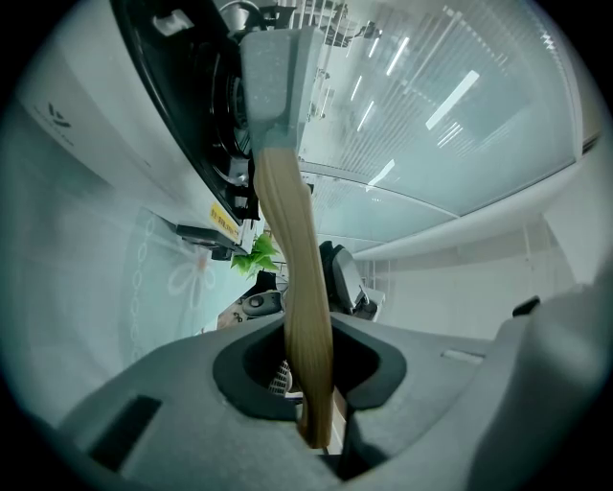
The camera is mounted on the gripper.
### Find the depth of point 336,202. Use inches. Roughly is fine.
about 39in

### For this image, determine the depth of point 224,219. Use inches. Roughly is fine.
about 5in

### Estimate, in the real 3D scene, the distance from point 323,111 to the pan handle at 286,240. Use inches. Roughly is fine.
about 22in

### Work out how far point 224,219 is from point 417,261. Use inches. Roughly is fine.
about 123in

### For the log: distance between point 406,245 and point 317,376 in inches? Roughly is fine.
about 88in

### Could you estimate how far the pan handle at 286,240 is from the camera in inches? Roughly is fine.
about 3in

